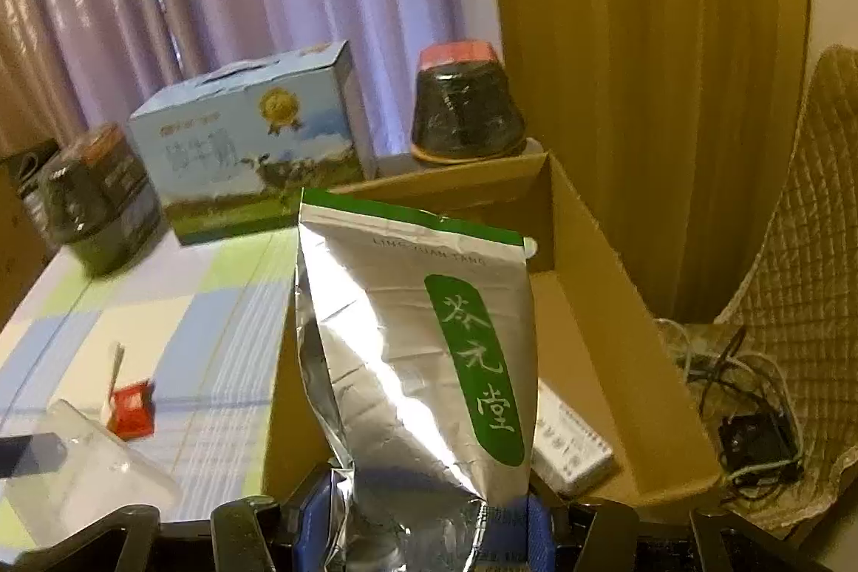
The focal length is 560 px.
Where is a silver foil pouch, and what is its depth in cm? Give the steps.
Location: (414, 304)
Endpoints: (315, 412), (536, 398)
Span in the image = sqrt((536 - 315)^2 + (412 - 398)^2) = 221 px
Actual span: about 5.2 cm
Distance = focal length * actual span / span in the image = 560 * 5.2 / 221 = 13.2 cm
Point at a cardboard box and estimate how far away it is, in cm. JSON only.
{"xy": [615, 385], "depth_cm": 38.5}
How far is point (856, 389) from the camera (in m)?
0.559
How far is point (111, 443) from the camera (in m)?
0.184
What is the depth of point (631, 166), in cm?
80.2
